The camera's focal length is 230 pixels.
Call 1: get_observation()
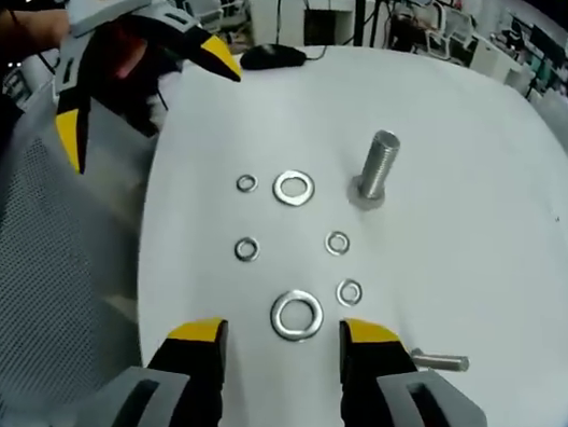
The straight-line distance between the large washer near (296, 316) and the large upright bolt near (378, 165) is 4.6 inches.
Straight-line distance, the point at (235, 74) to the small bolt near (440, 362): 10.2 inches.
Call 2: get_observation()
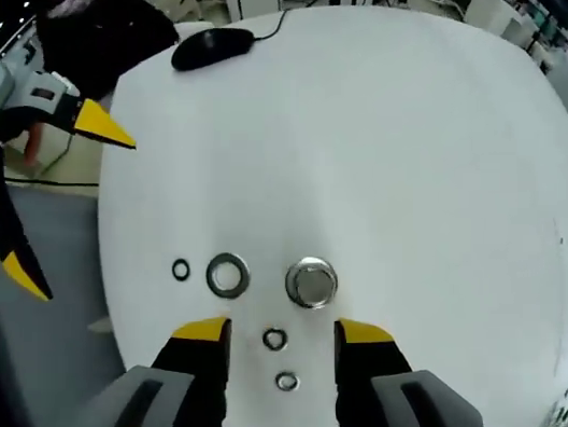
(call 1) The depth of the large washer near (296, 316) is 5.7 inches.
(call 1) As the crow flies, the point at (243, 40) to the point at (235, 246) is 113.5 inches.
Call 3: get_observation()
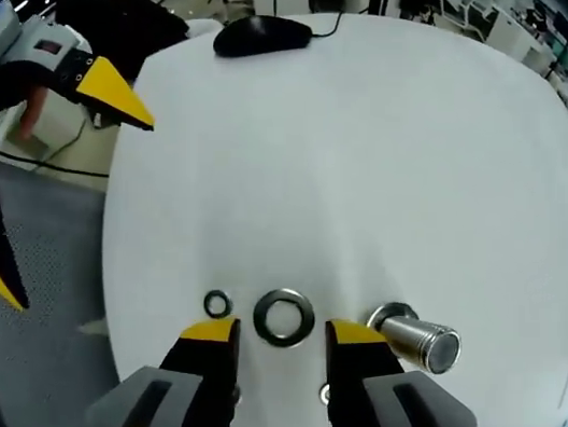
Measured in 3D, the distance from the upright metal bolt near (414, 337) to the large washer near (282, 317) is 3.1 inches.
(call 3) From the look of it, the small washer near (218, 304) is 5.2 inches from the camera.
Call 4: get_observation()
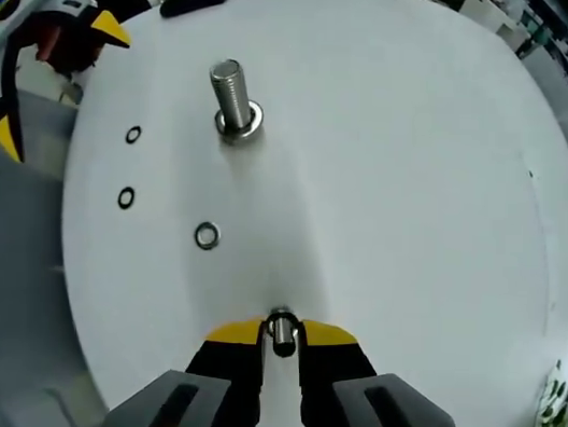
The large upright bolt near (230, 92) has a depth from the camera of 4.6 inches.
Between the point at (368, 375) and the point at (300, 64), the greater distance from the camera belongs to the point at (300, 64).
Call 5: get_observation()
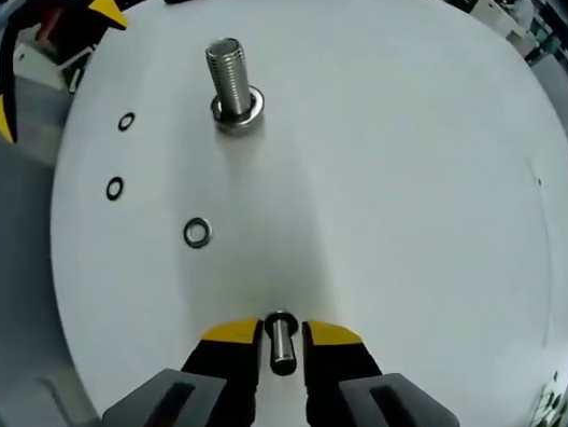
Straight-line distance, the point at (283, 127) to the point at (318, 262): 3.7 inches.
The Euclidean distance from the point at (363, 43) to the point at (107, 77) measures 11.2 inches.
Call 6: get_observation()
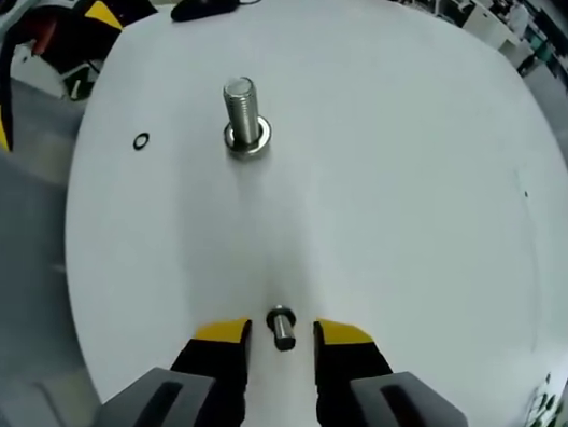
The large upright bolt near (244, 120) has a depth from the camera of 5.3 inches.
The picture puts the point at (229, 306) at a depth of 5.8 inches.
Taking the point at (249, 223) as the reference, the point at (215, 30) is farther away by 2.5 inches.
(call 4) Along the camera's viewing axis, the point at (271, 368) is 5.1 inches out.
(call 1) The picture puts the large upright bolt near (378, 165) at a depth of 5.7 inches.
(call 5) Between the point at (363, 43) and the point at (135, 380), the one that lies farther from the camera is the point at (363, 43).
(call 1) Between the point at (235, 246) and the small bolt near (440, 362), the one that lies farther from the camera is the point at (235, 246).
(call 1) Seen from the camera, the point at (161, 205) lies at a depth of 7.7 inches.
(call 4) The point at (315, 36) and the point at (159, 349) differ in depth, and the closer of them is the point at (159, 349).
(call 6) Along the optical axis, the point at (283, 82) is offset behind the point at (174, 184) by 1.3 inches.
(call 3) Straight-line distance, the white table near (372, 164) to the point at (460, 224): 3.3 inches.
